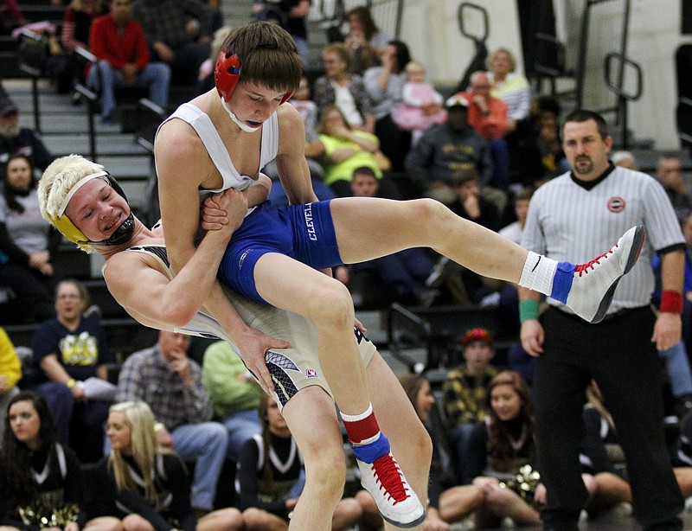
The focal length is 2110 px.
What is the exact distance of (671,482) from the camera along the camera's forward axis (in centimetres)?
874

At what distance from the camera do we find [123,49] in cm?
1621

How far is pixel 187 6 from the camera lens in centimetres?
1822

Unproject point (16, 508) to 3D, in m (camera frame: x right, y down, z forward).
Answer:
(-1.63, 1.21, 10.46)

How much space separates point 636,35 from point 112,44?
620 centimetres

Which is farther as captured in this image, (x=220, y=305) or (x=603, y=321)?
(x=603, y=321)

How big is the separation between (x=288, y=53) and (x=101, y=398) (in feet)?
19.6

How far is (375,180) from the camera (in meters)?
14.2

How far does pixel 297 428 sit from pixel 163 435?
5.14 m

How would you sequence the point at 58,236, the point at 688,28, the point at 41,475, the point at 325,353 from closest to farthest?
the point at 325,353
the point at 41,475
the point at 58,236
the point at 688,28

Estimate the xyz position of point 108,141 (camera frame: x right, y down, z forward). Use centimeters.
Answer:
(-183, -96, 1631)

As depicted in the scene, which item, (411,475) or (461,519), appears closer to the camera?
(411,475)

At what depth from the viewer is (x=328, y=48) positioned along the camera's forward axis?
53.4 ft

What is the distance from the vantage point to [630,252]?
633cm

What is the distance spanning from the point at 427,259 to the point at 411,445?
835cm

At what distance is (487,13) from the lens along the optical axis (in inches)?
781

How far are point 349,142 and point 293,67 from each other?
374 inches

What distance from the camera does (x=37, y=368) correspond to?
38.8 ft

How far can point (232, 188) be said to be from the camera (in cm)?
631

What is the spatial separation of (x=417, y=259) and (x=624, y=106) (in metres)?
4.49

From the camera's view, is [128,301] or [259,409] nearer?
[128,301]

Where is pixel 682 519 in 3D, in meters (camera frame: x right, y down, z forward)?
(1.57, 1.18, 9.84)

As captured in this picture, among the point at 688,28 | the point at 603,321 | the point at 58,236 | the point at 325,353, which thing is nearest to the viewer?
the point at 325,353
